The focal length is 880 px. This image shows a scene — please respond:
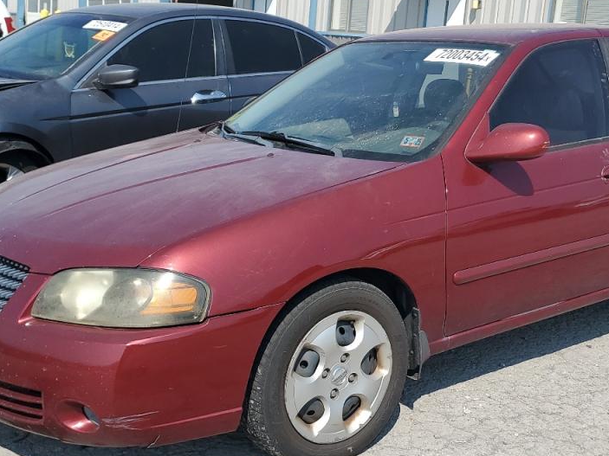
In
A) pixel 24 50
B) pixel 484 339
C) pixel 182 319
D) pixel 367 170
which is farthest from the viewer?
pixel 24 50

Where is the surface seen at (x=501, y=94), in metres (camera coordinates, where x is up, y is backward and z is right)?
(0.60, -3.85, 0.88)

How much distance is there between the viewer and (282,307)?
311cm

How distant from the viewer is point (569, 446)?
3.54 metres

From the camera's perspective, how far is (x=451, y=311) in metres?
3.65

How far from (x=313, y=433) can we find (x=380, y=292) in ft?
1.94

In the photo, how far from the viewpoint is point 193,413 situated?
3.04 m

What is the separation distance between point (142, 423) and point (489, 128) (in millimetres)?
1891

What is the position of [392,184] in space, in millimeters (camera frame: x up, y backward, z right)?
(171, -3450, 350)

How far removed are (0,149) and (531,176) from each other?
3604 mm

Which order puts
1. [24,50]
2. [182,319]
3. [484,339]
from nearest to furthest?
[182,319]
[484,339]
[24,50]

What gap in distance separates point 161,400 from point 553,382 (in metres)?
2.09

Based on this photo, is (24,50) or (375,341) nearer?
(375,341)

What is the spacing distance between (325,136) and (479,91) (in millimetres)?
720

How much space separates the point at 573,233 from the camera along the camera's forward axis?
3.99 m

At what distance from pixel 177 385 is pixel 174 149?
1.54m

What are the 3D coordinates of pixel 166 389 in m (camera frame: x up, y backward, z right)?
(-0.54, -2.97, -0.46)

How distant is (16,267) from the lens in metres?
3.25

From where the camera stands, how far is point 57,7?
102 ft

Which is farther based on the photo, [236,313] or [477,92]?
[477,92]

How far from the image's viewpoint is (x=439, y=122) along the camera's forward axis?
379 cm

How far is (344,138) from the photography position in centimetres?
391

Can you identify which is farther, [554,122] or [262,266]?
[554,122]
